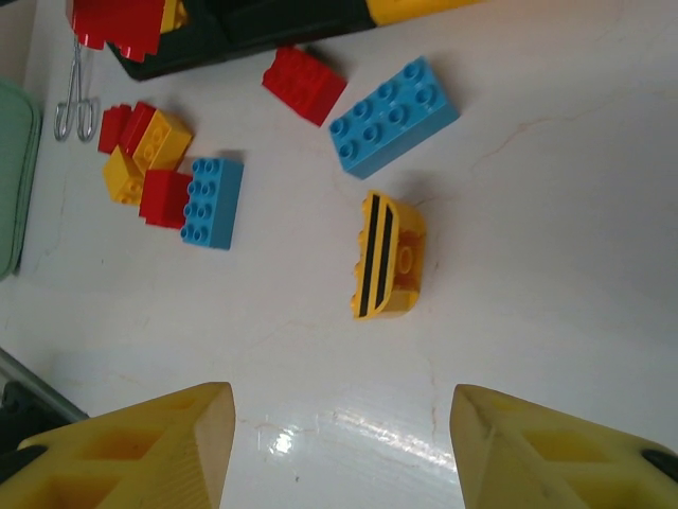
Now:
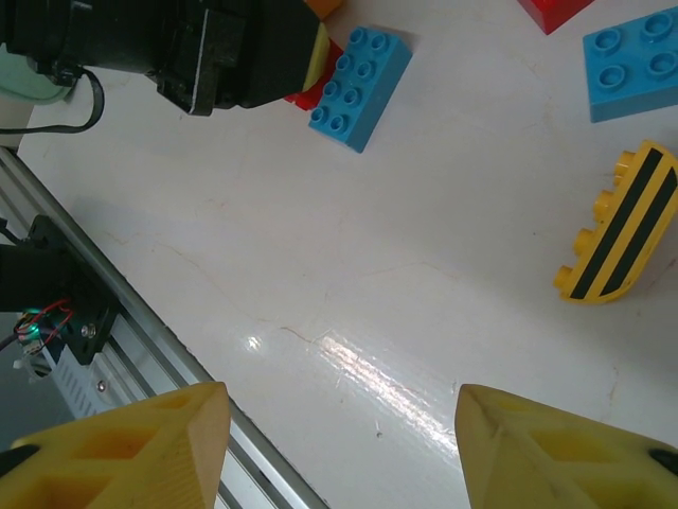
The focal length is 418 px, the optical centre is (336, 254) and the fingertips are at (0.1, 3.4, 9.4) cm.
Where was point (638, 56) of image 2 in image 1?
[357, 132]
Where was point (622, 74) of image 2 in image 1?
[351, 147]
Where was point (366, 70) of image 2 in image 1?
[207, 189]
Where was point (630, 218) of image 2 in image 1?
[376, 246]
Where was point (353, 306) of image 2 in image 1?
[252, 376]
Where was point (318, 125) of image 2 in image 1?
[188, 240]
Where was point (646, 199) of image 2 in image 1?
[380, 230]
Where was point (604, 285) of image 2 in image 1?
[375, 300]
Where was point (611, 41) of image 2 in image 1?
[339, 127]
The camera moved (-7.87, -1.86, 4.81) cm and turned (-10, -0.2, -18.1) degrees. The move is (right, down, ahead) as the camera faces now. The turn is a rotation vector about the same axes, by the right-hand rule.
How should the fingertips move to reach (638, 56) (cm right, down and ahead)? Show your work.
In image 1: (357, 132)
Lens distortion: small
Without the rotation = (357, 132) rotated by (10, 0.2, 18.1) degrees = (411, 63)
Parallax in x = 411 - 638 = -227 px
Pixels from centre = 411 - 336 = 75 px
Depth = (focal length · move right - pixels from centre · move ahead) / parallax = (418 · (-7.87) - 75 · 4.81) / (-227) = (-3289.66 - 360.75) / (-227) = -3650.41 / (-227) = 16.1 cm
Right of the camera ≈ 11.8 cm
Down from the camera ≈ -7.7 cm
From the fingertips = (right, down, depth) - fingertips = (11.8, -7.7, 16.1) - (0.1, 3.4, 9.4) = (11.7, -11.1, 6.7) cm
Between the fingers? no
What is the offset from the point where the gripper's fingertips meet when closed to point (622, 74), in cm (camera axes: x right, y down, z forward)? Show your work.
In image 1: (351, 147)
Lens distortion: small
Without the rotation = (351, 147) rotated by (10, 0.2, 18.1) degrees = (400, 77)
Parallax in x = 400 - 622 = -222 px
Pixels from centre = 400 - 336 = 64 px
Depth = (focal length · move right - pixels from centre · move ahead) / parallax = (418 · (-7.87) - 64 · 4.81) / (-222) = (-3289.66 - 307.84) / (-222) = -3597.5 / (-222) = 16.2 cm
Right of the camera ≈ 11.2 cm
Down from the camera ≈ -7.1 cm
From the fingertips = (right, down, depth) - fingertips = (11.2, -7.1, 16.2) - (0.1, 3.4, 9.4) = (11.1, -10.5, 6.8) cm
Between the fingers? no
